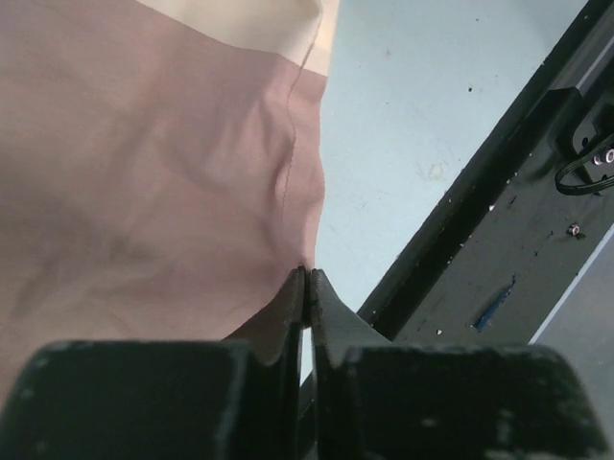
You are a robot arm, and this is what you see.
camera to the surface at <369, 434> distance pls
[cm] About 3.3 cm.
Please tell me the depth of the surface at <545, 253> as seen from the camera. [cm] About 27.5 cm.
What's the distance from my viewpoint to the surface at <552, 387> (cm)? About 3.2 cm.
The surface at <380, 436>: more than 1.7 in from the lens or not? No.
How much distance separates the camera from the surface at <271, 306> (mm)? About 103 mm.
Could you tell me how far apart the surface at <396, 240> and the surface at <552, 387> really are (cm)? About 19.5 cm.
